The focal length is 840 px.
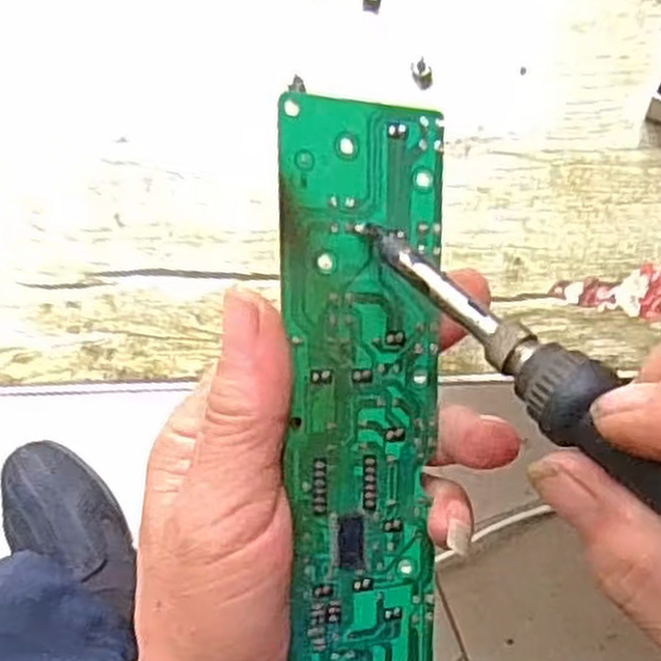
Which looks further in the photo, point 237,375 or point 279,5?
point 279,5

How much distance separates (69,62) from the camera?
1.122 feet

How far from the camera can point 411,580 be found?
249mm

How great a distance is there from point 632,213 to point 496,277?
56 millimetres

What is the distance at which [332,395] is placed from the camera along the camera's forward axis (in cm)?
23.9

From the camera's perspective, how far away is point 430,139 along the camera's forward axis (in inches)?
9.60

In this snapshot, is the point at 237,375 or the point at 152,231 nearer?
the point at 237,375

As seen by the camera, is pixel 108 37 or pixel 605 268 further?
pixel 108 37

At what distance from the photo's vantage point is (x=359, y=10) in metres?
0.33

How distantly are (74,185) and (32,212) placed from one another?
0.02 m

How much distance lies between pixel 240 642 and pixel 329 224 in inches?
4.61

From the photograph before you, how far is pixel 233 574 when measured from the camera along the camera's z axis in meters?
0.22

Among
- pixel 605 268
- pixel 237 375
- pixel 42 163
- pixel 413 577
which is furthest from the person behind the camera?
pixel 42 163

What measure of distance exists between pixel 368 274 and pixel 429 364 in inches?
1.25

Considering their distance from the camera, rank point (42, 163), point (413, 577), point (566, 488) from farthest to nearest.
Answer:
1. point (42, 163)
2. point (413, 577)
3. point (566, 488)

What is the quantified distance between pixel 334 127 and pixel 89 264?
0.13 m

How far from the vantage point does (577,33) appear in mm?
319

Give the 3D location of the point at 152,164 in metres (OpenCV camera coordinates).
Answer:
(-0.063, -0.058, 0.334)

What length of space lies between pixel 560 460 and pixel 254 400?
0.272 ft

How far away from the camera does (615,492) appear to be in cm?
17.6

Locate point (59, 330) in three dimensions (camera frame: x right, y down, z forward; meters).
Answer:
(-0.097, 0.002, 0.329)

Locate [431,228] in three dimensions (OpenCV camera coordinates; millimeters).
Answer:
(29, -28, 245)

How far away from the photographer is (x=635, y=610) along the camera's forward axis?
0.17m
